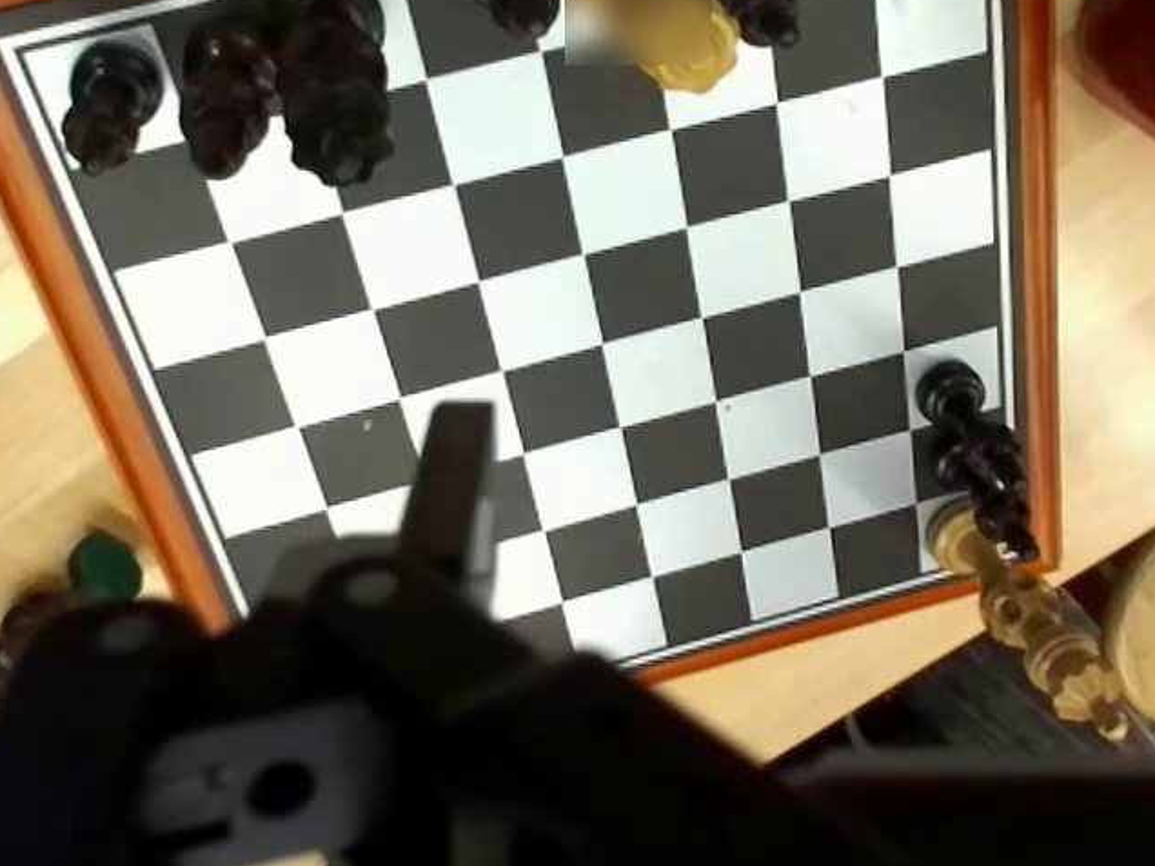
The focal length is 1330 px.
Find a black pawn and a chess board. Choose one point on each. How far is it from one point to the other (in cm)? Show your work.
Black pawn: at (977, 458), depth ≈ 51.8 cm
Chess board: at (680, 273), depth ≈ 49.4 cm
Difference across the image ≈ 13.7 cm
Depth difference = 51.8 - 49.4 = 2.4 cm
Total distance = sqrt(difference across the image^2 + depth difference^2) = sqrt(13.7^2 + 2.4^2) = 13.9 cm
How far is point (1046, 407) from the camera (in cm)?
57.0
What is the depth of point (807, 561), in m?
0.574
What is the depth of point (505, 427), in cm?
51.0
